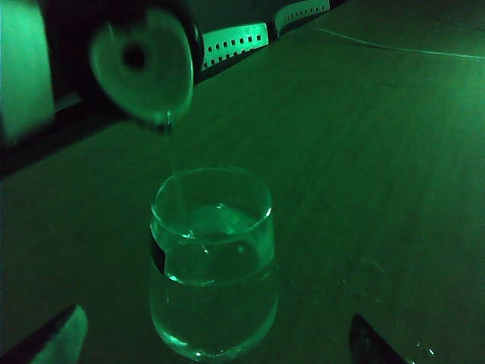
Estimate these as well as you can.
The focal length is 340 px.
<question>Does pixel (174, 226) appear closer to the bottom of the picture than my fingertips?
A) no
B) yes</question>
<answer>A</answer>
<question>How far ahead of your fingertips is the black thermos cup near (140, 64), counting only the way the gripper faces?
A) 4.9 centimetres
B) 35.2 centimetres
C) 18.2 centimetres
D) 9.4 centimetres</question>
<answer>D</answer>
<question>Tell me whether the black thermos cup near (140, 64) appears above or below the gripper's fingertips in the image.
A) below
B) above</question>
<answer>B</answer>
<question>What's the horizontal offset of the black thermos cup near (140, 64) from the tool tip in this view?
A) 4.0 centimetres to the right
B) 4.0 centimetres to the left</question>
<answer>B</answer>
